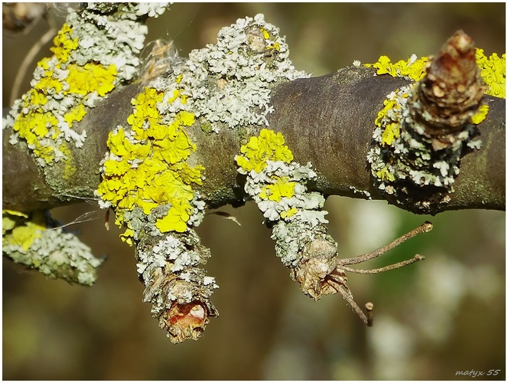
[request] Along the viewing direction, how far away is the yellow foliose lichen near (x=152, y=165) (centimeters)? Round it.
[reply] 13 centimeters.
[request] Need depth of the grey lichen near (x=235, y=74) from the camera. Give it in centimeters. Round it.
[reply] 13 centimeters.
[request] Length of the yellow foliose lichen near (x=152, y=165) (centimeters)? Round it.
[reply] 2 centimeters.
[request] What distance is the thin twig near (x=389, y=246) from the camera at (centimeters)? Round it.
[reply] 12 centimeters.
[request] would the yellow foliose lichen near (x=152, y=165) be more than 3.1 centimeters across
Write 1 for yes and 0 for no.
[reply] 0
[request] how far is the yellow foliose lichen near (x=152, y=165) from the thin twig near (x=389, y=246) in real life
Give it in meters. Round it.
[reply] 0.04 meters.
